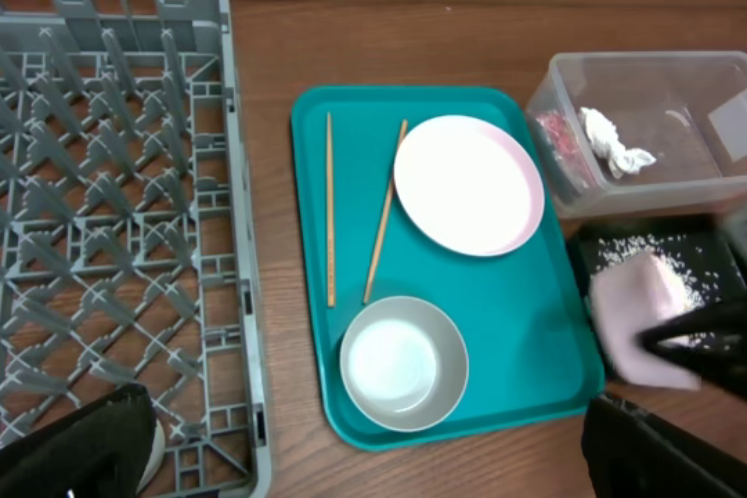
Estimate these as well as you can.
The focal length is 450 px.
The along-axis distance from the fingertips to the white bowl located at [404, 352] works out to 29.0 cm.
Relative to the jaws, the side-to-side position of the white bowl located at [404, 352] is 3.4 cm right.
Measured from the fingertips, the smooth teal tray located at [505, 295] is 43.7 cm away.
